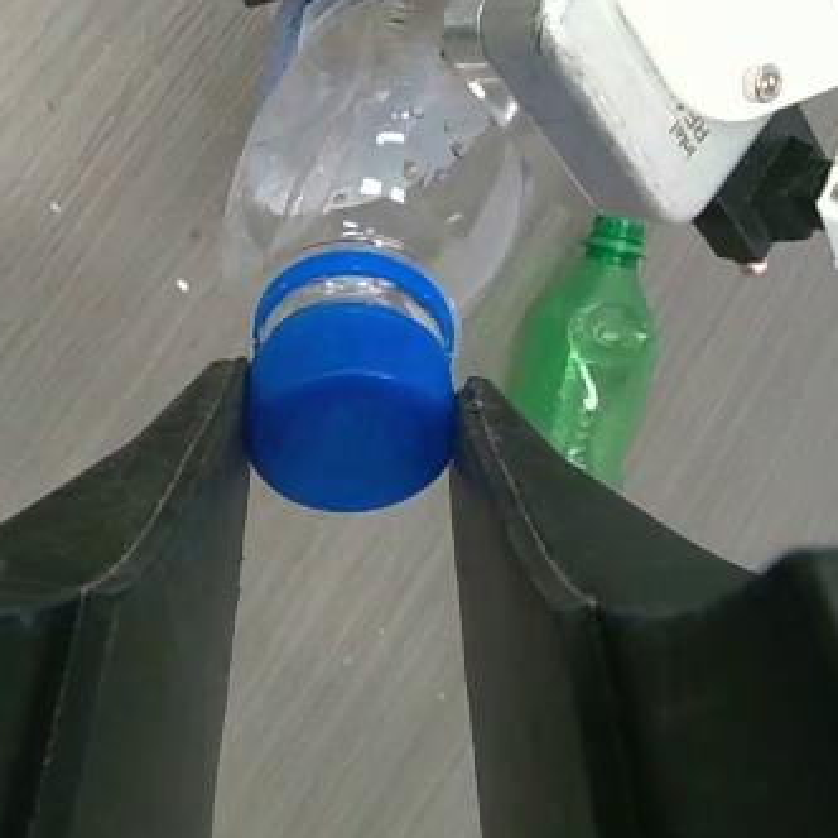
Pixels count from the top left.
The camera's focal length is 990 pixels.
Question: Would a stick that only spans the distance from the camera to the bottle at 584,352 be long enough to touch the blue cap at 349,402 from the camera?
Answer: Yes

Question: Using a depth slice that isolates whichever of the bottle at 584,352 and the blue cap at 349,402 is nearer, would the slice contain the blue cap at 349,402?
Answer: Yes

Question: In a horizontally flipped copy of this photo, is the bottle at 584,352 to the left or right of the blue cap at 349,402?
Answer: Left

